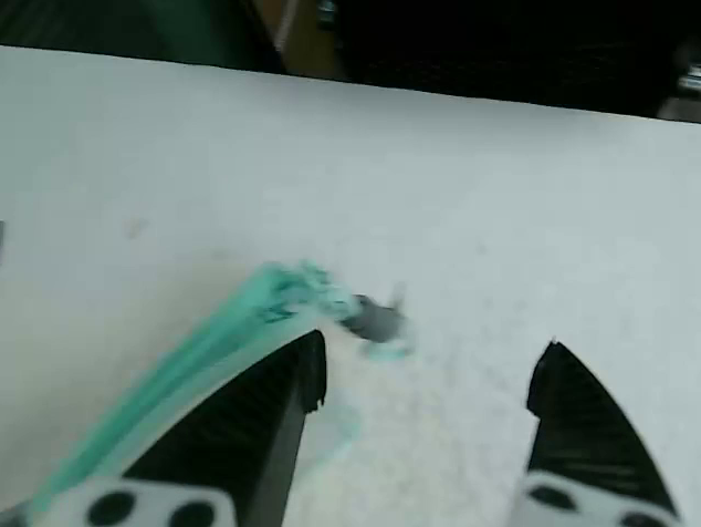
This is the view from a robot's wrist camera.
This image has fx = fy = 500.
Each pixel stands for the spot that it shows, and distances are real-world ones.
Pixel (447, 309) and pixel (316, 143) are 217 mm apart.
Looking through the camera, pixel (261, 80) is about 551 mm away.
The range from the camera to pixel (428, 214) is 454 mm.
Relative to the camera, pixel (571, 125) sits at a depth of 474 mm.
The camera sees pixel (654, 317) at a depth of 387 mm.
